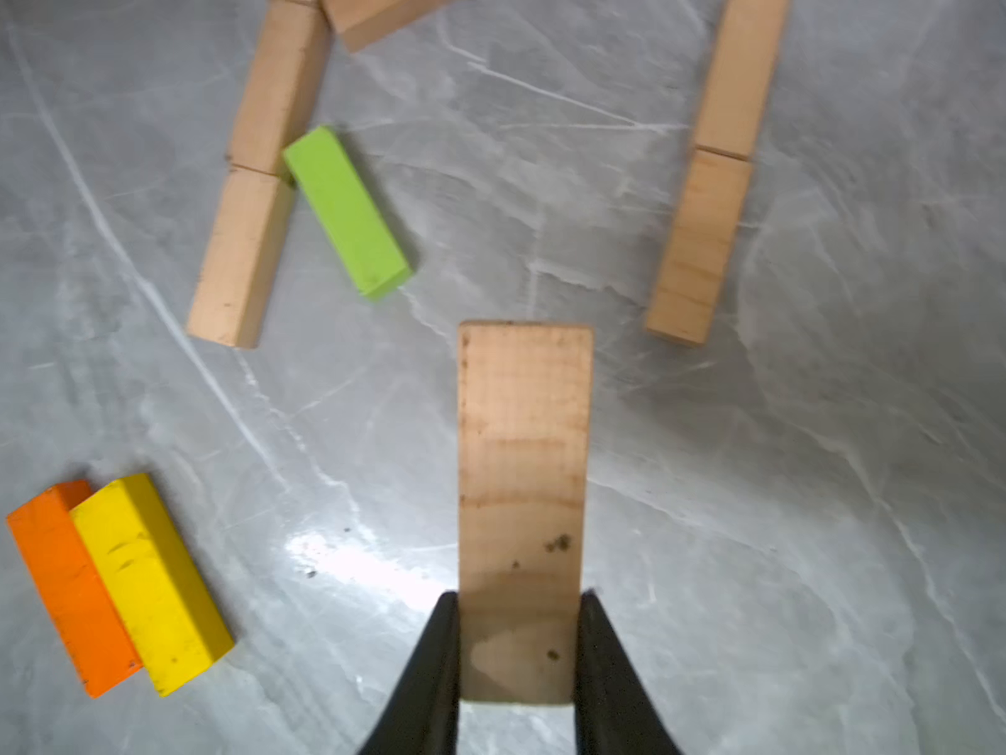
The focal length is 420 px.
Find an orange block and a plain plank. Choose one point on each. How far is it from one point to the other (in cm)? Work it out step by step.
Orange block: at (57, 559), depth ~ 19.3 cm
Plain plank: at (740, 69), depth ~ 18.2 cm
Difference across the image ~ 36.7 cm
Depth difference = 19.3 - 18.2 = 1.1 cm
Distance = sqrt(difference across the image**2 + depth difference**2) = sqrt(36.7**2 + 1.1**2) = 36.7 cm
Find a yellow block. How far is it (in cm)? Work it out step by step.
Pixel: (178, 633)
Opposite edges: (104, 487), (199, 673)
Size in pixels = sqrt((199 - 104)**2 + (673 - 487)**2) = 209 px
Actual size ~ 8.9 cm
Distance = focal length * actual size / size in pixels = 420 * 8.9 / 209 = 17.9 cm
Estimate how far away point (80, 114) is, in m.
0.217
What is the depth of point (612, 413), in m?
0.194
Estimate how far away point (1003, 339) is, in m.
0.185
